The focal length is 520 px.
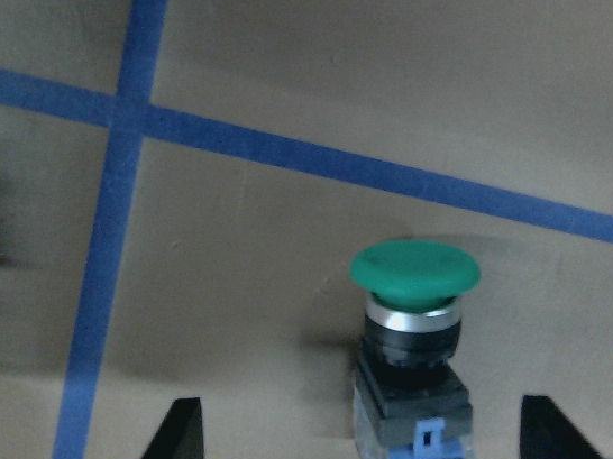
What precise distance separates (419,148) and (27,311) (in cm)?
13.7

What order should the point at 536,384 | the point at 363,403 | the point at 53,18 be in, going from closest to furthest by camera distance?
1. the point at 53,18
2. the point at 363,403
3. the point at 536,384

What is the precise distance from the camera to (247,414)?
0.185 m

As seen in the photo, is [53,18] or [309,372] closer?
[53,18]

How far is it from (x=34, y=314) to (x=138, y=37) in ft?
0.303

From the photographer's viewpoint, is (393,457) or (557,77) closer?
(393,457)

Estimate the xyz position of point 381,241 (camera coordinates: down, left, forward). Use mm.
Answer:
(4, -26, 180)

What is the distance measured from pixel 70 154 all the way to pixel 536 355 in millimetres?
179

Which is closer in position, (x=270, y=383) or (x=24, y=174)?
(x=24, y=174)

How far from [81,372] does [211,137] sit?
8.7cm

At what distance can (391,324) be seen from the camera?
0.150 m

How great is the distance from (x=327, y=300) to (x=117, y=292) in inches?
2.72

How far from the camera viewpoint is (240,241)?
0.173m

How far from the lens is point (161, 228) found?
0.168 meters

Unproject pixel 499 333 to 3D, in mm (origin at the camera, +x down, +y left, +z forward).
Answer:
(39, -72, 194)

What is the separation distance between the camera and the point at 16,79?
154 mm

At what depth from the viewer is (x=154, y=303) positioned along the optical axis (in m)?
0.172

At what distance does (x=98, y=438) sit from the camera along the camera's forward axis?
0.178m

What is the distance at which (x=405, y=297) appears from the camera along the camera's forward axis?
0.471 ft

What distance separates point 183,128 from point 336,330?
8.6 centimetres

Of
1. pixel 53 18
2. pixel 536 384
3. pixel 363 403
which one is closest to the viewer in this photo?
pixel 53 18

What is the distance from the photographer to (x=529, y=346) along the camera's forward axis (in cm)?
19.6

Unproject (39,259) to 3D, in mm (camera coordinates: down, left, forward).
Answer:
(9, 83, 164)
